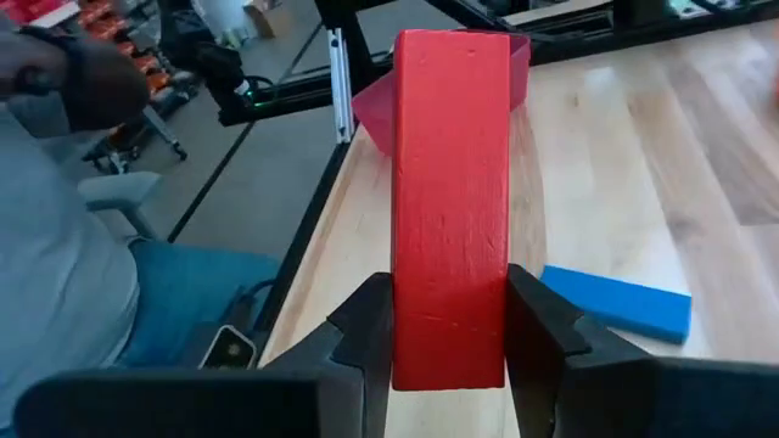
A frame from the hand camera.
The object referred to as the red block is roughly 0.09 m long.
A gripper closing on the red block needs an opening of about 0.03 m.
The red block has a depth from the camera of 0.09 m.
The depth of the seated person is 0.61 m.
